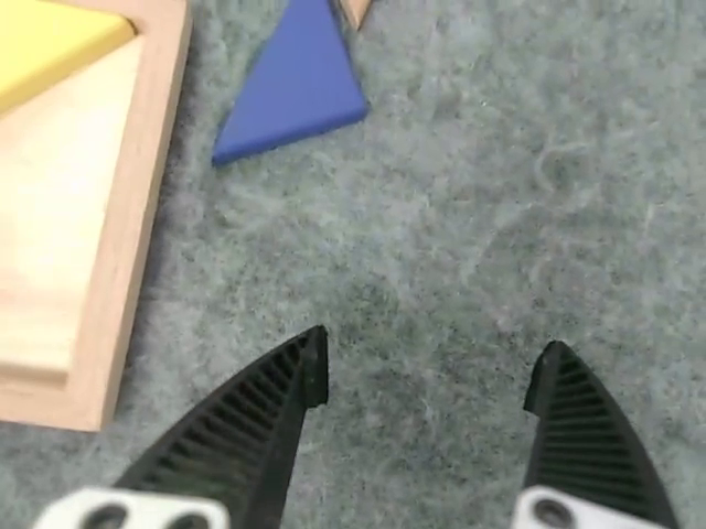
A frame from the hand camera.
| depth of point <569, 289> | 15.8 cm |
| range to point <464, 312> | 15.2 cm |
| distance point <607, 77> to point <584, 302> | 7.6 cm |
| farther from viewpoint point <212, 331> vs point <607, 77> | point <607, 77> |
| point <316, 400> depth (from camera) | 11.9 cm |
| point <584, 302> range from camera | 15.8 cm |
